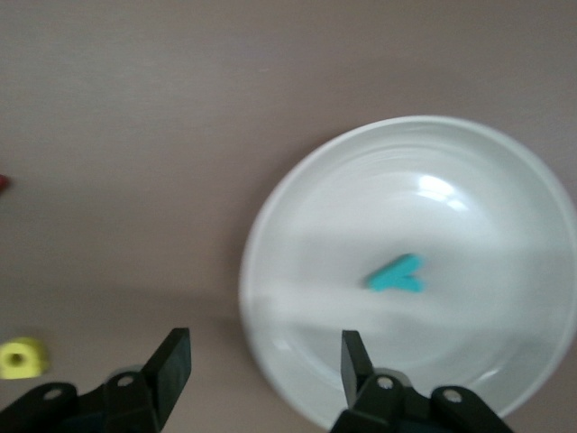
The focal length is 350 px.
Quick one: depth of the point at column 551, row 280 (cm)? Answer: 21 cm
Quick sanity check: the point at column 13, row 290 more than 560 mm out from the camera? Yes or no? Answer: No
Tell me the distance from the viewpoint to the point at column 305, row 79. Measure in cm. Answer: 21 cm
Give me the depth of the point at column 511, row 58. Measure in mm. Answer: 209 mm
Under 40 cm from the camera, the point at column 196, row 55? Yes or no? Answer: Yes
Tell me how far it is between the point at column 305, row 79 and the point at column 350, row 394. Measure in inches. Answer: 7 in
